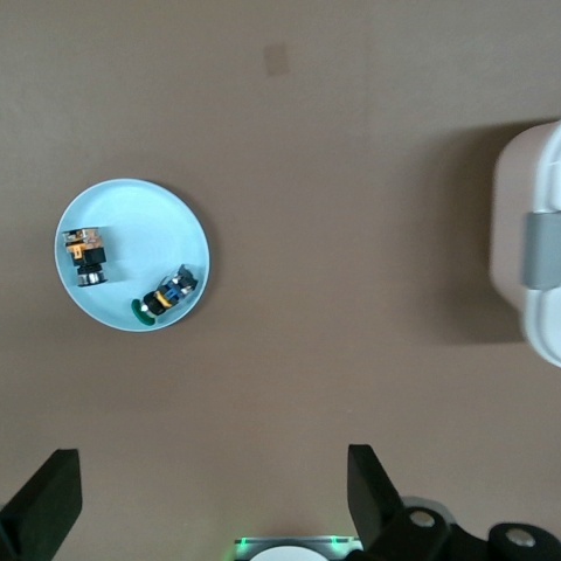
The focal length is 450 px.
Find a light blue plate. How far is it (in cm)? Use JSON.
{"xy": [152, 234], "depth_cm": 54.2}
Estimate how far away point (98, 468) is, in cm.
65.1
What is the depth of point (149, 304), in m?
0.537
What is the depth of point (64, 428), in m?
0.634
